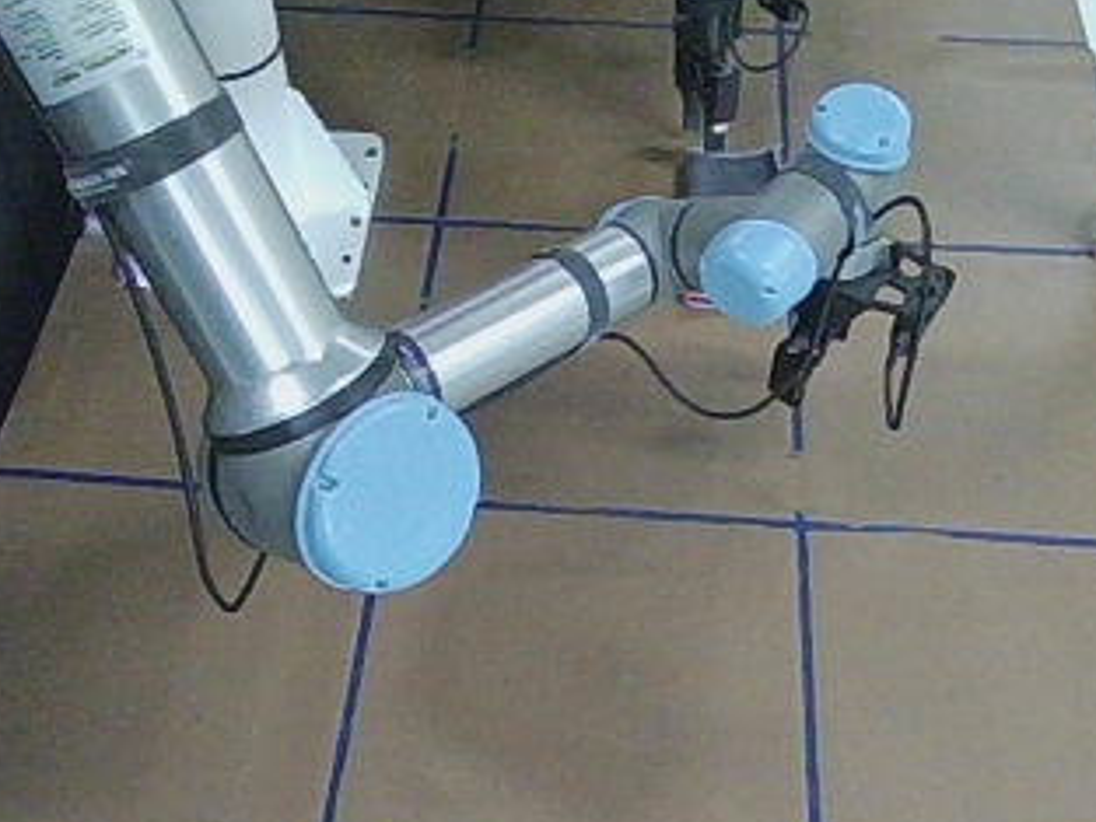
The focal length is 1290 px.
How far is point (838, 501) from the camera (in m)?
1.25
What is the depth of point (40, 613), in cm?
118.0
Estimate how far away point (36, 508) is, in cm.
124.0
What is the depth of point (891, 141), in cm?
94.5
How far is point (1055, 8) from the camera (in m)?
1.73
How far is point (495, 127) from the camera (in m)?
1.58
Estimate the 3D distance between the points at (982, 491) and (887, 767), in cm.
32.4
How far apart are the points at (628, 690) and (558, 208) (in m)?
0.64
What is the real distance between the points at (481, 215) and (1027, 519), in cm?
69.0
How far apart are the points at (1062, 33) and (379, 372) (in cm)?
137.3
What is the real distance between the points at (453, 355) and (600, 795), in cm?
39.6
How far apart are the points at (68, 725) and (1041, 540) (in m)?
0.90
